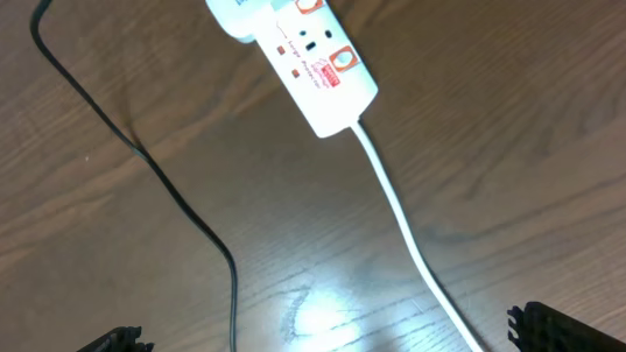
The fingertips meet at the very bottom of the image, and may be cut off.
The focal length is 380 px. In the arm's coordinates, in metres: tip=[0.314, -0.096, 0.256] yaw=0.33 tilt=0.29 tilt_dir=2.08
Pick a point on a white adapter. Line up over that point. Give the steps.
White adapter: at (295, 28)
Going straight down, the gripper lands at: (330, 204)
Gap right in the image ≈ -0.029 m
Gap up in the image ≈ 0.147 m
Image right, in the arm's axes = (cos(yaw), sin(yaw)) = (cos(0.33), sin(0.33)) = (0.946, 0.324)
Image up, in the arm's axes = (-sin(yaw), cos(yaw)) = (-0.324, 0.946)
Move = gap right × image right + gap up × image up = -0.029 × (0.946, 0.324) + 0.147 × (-0.324, 0.946) = (-0.075, 0.130) m
Target = tip + move = (0.314, -0.096) + (-0.075, 0.130) = (0.239, 0.034) m
Distance to move = √((-0.075)² + 0.130²) = 0.150 m
Lined up before moving (within 0.02 m)? 0.150 ≥ 0.02, so no
